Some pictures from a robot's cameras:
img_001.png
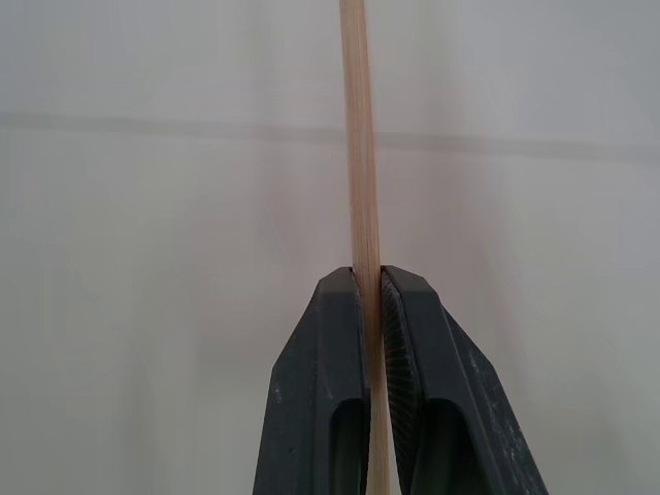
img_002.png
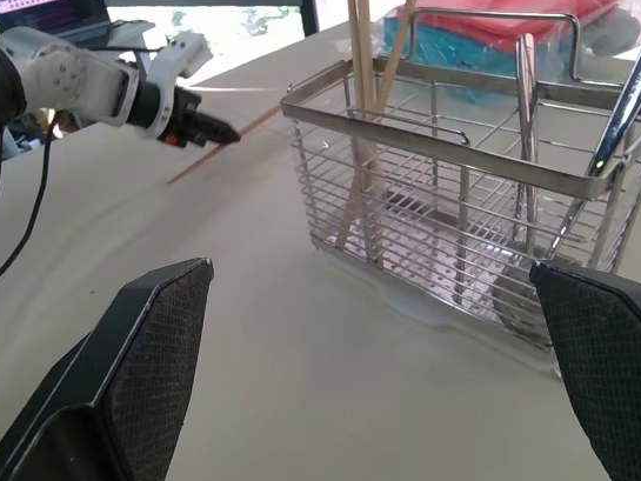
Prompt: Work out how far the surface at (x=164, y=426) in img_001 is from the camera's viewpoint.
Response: Relative to the camera, the surface at (x=164, y=426) in img_001 sits at a depth of 12.0 centimeters.

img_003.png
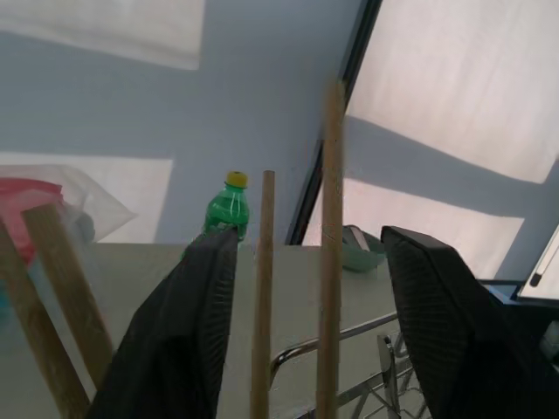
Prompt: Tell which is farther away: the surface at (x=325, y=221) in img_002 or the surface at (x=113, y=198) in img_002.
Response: Of the two, the surface at (x=325, y=221) in img_002 and the surface at (x=113, y=198) in img_002, the farther is the surface at (x=113, y=198) in img_002.

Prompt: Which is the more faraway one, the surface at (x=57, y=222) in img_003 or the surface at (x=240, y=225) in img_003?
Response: Comparing how far the surface at (x=57, y=222) in img_003 and the surface at (x=240, y=225) in img_003 are from the camera, the farther is the surface at (x=240, y=225) in img_003.

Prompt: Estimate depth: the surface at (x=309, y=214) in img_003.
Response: Along the camera's viewing axis, the surface at (x=309, y=214) in img_003 is 102.8 centimeters out.

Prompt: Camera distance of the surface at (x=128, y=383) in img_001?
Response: Relative to the camera, the surface at (x=128, y=383) in img_001 sits at a depth of 12.5 centimeters.

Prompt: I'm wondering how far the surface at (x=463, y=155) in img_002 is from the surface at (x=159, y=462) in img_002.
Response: Measured point to point, the surface at (x=159, y=462) in img_002 and the surface at (x=463, y=155) in img_002 are 19.7 centimeters apart.

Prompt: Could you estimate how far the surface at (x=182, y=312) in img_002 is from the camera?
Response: The surface at (x=182, y=312) in img_002 is at a depth of 8.2 centimeters.

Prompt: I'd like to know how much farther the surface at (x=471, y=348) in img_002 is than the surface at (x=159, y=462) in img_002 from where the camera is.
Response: Relative to the camera, the surface at (x=471, y=348) in img_002 is deeper than the surface at (x=159, y=462) in img_002 by 23.6 centimeters.

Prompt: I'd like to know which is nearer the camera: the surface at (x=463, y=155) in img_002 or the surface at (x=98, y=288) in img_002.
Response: Comparing the surface at (x=463, y=155) in img_002 and the surface at (x=98, y=288) in img_002, the smaller distance from the camera belongs to the surface at (x=463, y=155) in img_002.

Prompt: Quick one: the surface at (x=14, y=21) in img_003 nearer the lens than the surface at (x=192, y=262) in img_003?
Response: no

